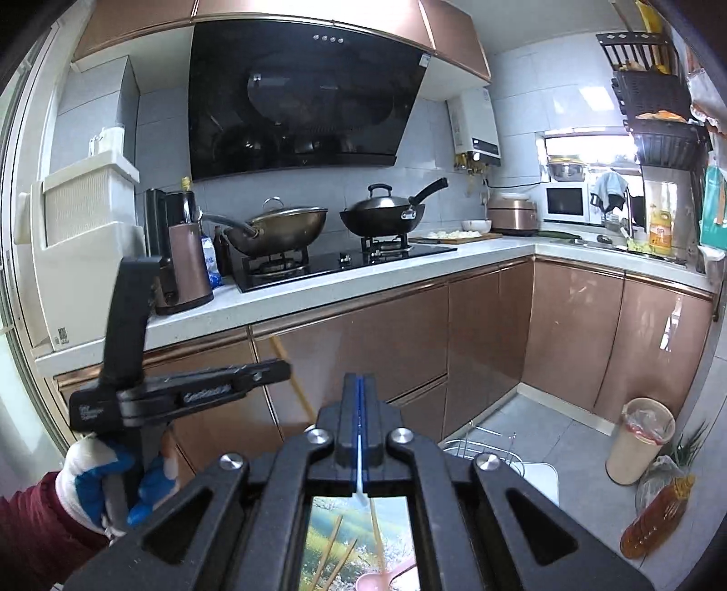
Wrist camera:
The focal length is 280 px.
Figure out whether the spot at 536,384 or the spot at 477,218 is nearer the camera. The spot at 536,384.
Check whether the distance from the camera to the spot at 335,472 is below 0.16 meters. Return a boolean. True
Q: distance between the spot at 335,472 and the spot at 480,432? 1.25 meters.
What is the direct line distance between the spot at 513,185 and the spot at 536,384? 1.21 meters.
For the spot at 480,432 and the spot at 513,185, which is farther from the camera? The spot at 513,185.
